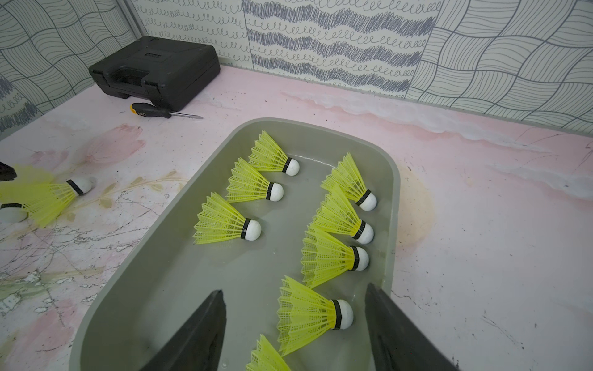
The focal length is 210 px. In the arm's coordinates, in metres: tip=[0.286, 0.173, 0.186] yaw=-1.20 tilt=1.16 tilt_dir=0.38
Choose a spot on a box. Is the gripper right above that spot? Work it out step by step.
Box: at (180, 288)
Going straight down, the gripper lands at: (297, 333)
Error right in the image ≈ -0.145 m
Error up in the image ≈ 0.047 m
Image right, in the arm's axes = (cos(yaw), sin(yaw)) = (cos(-1.20), sin(-1.20)) = (0.362, -0.932)
Image up, in the arm's axes = (-sin(yaw), cos(yaw)) = (0.932, 0.362)
Move = error right · image right + error up · image up = -0.145 · (0.362, -0.932) + 0.047 · (0.932, 0.362) = (-0.009, 0.152) m
Target = tip + move = (0.286, 0.173) + (-0.009, 0.152) = (0.277, 0.325) m
Distance to move = √((-0.009)² + 0.152²) = 0.152 m
Lined up (within 0.02 m)? 0.152 ≥ 0.02, so no
